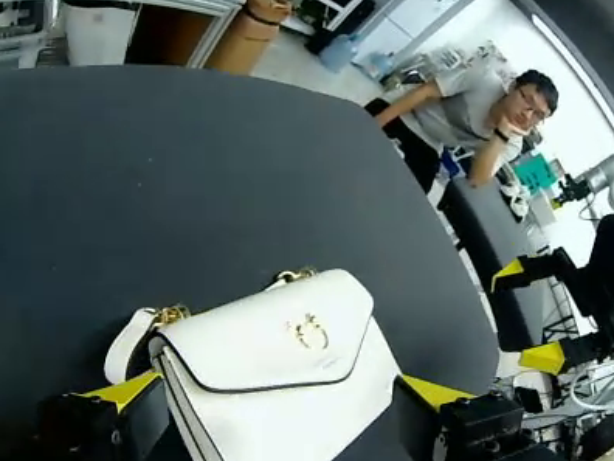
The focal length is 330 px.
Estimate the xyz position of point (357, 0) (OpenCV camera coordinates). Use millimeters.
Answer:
(637, -2678, 3105)

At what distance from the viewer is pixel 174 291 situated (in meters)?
0.247

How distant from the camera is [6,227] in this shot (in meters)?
0.174

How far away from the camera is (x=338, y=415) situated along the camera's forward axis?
0.706 feet

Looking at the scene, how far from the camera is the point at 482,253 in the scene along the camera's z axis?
3.250 ft

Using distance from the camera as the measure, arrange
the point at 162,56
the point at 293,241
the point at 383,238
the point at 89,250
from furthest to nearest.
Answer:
the point at 162,56 → the point at 383,238 → the point at 293,241 → the point at 89,250

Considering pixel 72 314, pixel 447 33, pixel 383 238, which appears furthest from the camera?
pixel 447 33

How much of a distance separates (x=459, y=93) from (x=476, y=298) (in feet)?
2.988

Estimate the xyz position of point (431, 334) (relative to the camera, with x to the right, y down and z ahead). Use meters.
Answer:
(0.194, 0.154, 0.461)

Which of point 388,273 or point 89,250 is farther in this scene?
point 388,273

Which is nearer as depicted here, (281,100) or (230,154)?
(230,154)

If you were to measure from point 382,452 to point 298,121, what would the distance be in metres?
0.483

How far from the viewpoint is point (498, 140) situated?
3.419 feet

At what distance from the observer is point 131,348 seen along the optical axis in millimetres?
167

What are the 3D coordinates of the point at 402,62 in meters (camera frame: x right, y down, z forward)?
(1.460, -2.537, 4.349)

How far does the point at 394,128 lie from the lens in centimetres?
145.1

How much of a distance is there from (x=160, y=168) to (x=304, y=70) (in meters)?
3.013

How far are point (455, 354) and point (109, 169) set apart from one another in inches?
21.68

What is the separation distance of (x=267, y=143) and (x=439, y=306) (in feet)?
1.245

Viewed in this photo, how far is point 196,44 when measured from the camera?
967 millimetres

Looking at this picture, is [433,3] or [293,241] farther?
[433,3]

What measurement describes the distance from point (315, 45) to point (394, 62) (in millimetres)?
1561

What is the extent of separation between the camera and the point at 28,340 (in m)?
0.152
